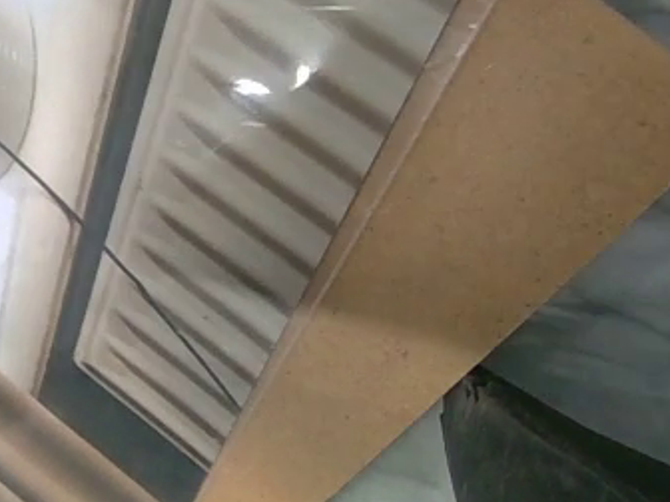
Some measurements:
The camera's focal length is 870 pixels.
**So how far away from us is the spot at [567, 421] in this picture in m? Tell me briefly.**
0.114 m.

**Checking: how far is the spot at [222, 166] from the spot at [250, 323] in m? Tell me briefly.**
Best guess: 0.032 m.

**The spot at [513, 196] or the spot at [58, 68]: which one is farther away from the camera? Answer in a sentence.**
The spot at [58, 68] is further away.

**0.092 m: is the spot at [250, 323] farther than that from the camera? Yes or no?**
Yes.

